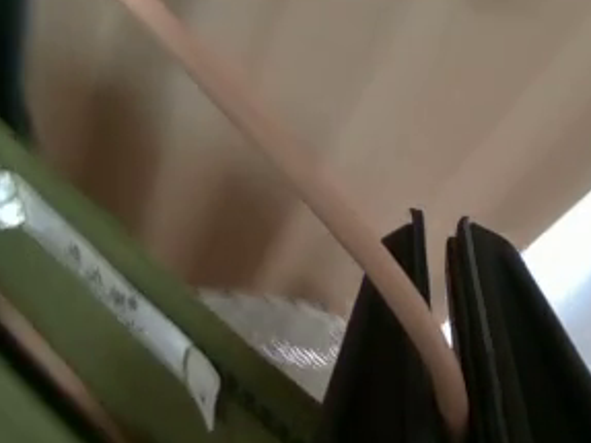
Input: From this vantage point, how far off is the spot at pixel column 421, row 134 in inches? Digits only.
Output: 30.9
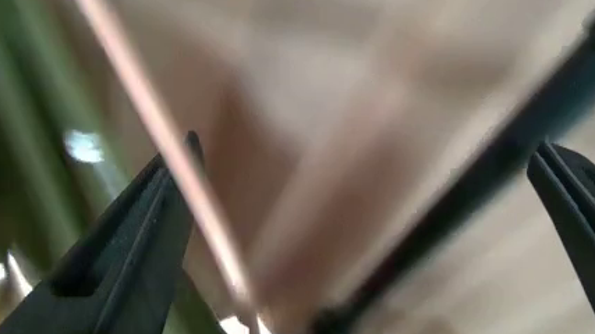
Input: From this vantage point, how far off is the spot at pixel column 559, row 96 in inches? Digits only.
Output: 5.7
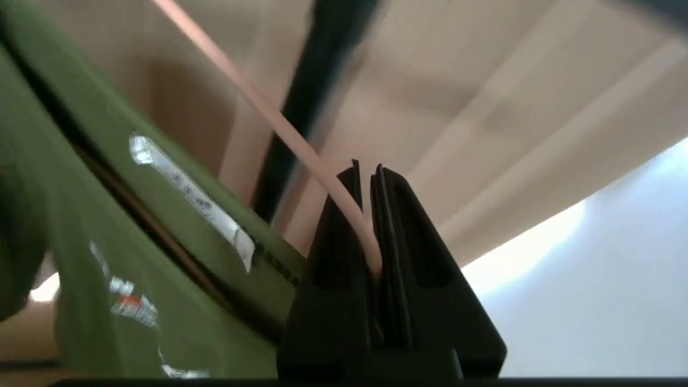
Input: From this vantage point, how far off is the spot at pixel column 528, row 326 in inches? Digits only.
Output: 33.8
